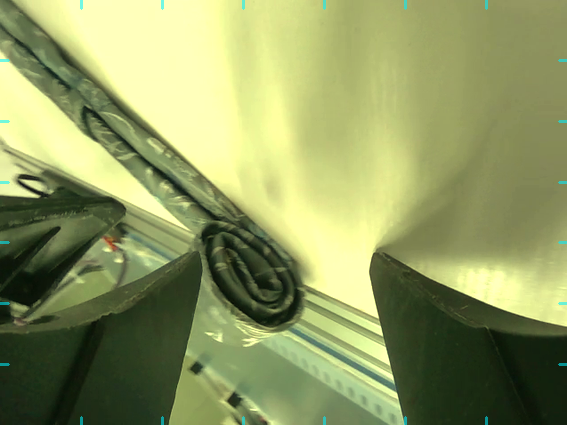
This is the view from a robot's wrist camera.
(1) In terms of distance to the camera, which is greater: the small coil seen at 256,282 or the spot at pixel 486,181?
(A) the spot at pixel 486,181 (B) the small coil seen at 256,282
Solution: (B)
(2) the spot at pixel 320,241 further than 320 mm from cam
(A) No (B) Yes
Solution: (A)
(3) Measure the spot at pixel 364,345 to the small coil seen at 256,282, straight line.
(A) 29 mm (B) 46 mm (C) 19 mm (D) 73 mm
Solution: (D)
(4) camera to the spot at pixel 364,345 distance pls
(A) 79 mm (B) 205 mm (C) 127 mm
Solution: (B)
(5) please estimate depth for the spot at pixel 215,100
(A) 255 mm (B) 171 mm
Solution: (B)
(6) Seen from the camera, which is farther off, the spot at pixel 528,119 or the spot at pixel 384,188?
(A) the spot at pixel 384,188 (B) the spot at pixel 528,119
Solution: (A)
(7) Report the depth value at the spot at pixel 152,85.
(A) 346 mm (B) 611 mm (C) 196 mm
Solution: (C)
